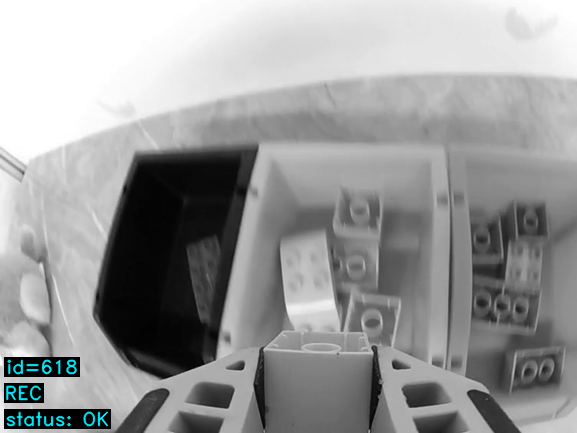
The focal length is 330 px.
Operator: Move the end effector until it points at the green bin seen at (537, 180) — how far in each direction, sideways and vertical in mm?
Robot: right: 146 millimeters, up: 17 millimeters
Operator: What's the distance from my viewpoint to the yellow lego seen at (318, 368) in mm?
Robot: 78 millimeters
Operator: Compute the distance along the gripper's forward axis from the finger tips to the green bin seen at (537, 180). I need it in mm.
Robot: 106 millimeters
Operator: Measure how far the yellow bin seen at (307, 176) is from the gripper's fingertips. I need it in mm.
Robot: 147 millimeters
